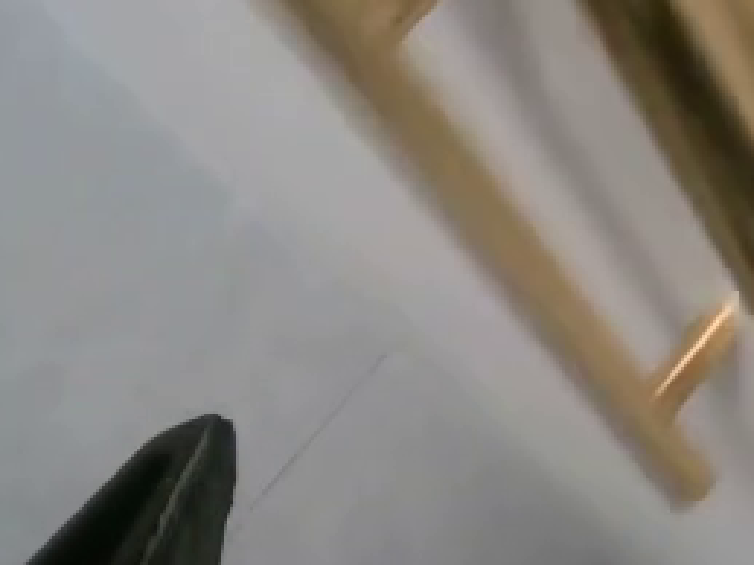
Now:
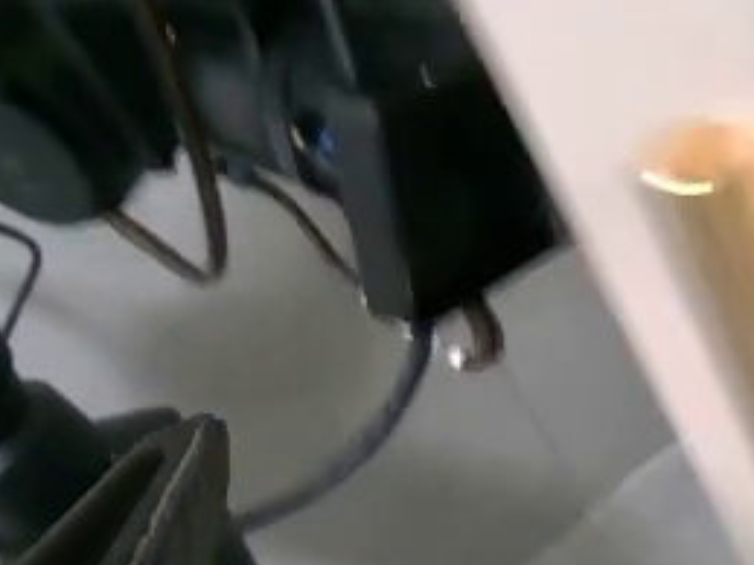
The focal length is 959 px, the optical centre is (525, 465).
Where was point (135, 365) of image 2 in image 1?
out of view
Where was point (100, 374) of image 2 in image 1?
out of view
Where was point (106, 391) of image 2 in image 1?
out of view
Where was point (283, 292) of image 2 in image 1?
out of view
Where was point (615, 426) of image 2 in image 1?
out of view
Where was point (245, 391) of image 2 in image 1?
out of view
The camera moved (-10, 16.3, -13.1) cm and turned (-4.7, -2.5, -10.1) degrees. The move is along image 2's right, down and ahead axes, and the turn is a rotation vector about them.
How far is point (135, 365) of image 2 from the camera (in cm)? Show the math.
Same point in image 1: out of view, so can't triangulate
Depth: about 71.4 cm
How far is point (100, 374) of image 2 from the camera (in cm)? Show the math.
Same point in image 1: out of view, so can't triangulate
Depth: about 70.4 cm
